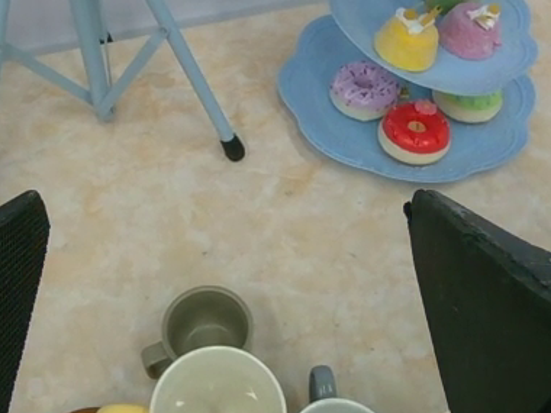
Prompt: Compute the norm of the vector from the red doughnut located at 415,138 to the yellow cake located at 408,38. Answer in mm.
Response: Around 106mm.

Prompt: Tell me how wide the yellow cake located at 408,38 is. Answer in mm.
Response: I'd estimate 54mm.

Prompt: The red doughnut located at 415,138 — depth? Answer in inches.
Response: I'd estimate 23.3in.

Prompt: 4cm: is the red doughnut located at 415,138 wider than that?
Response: yes

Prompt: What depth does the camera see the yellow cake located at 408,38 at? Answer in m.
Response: About 0.536m from the camera.

